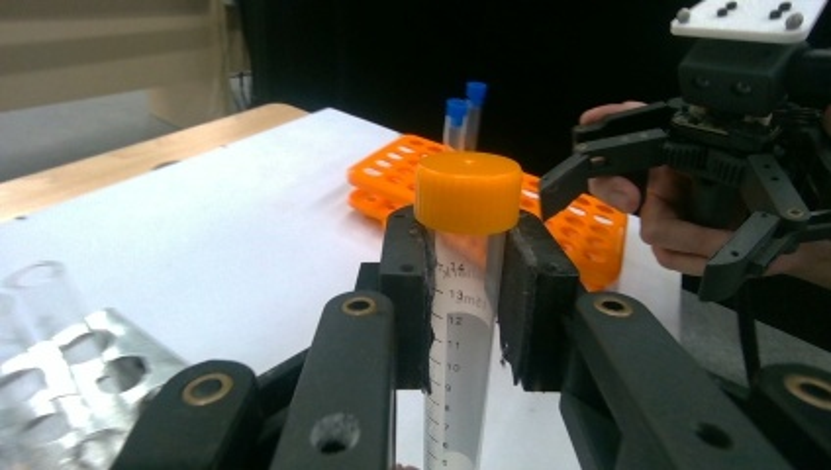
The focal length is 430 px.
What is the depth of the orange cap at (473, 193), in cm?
9.1
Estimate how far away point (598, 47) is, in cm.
88.4
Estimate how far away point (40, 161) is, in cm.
154.2
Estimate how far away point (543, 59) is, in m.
0.966
